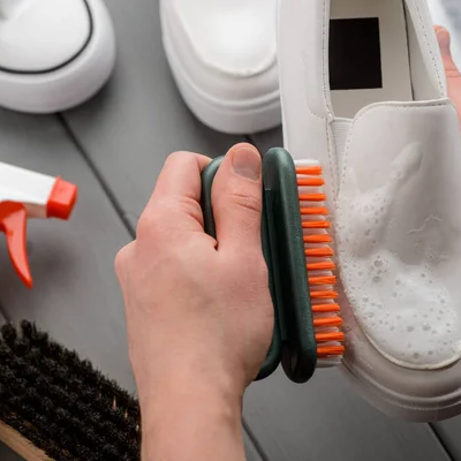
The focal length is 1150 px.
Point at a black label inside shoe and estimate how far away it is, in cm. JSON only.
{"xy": [354, 54], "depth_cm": 77.2}
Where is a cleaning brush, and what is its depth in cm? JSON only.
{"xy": [294, 263], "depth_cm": 64.1}
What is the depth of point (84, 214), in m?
0.875
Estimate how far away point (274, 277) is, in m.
0.657
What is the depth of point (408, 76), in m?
0.763
